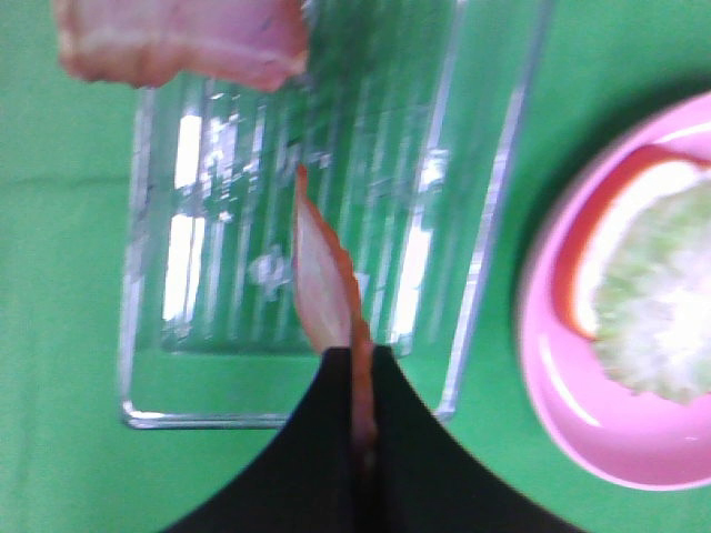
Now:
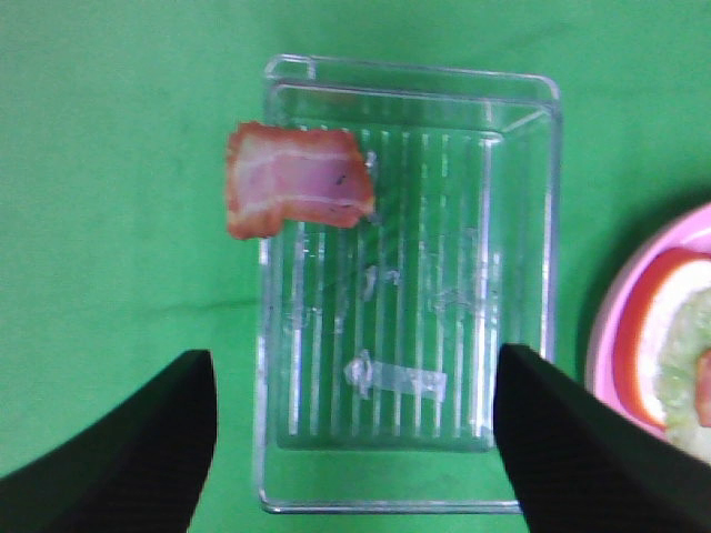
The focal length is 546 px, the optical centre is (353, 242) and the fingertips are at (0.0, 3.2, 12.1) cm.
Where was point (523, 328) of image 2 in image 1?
[462, 228]
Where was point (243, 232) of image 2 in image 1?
[90, 69]
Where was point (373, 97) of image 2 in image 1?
out of view
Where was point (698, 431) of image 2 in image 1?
[627, 345]
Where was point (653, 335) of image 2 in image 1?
[604, 243]
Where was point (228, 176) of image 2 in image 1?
out of view
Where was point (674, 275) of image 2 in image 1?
[643, 177]
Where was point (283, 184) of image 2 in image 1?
[183, 20]
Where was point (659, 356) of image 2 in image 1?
[604, 266]
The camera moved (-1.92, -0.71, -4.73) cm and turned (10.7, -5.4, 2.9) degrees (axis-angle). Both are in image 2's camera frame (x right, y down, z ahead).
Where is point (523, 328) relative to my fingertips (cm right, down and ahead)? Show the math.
Match in image 1: (462, 228)
Lens distortion: small
Without the rotation = (462, 228) rotated by (-10.7, 5.4, -2.9) degrees = (520, 325)
Parallax in x = 520 - 523 = -3 px, too small to triangulate
Estimated depth ≈ 28.7 cm
Right of the camera = (x - centre x) × depth / focal length = (523 - 353) × 28.7 / 546 = 8.9 cm
Down from the camera = (y - centre y) × depth / focal length = (328 - 242) × 28.7 / 546 = 4.5 cm
Offset = (right, down, depth) - fingertips = (8.9, 4.5, 28.7) - (0.0, 3.2, 12.1) = (8.9, 1.3, 16.6) cm
Between the fingers? no
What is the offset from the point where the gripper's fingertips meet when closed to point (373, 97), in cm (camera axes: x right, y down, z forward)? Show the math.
Match in image 1: out of view, so can't triangulate
Estimated depth ≈ 25.3 cm
Right of the camera = (x - centre x) × depth / focal length = (373 - 353) × 25.3 / 546 = 0.9 cm
Down from the camera = (y - centre y) × depth / focal length = (97 - 242) × 25.3 / 546 = -6.7 cm
Offset = (right, down, depth) - fingertips = (0.9, -6.7, 25.3) - (0.0, 3.2, 12.1) = (0.9, -9.9, 13.2) cm
Between the fingers? no
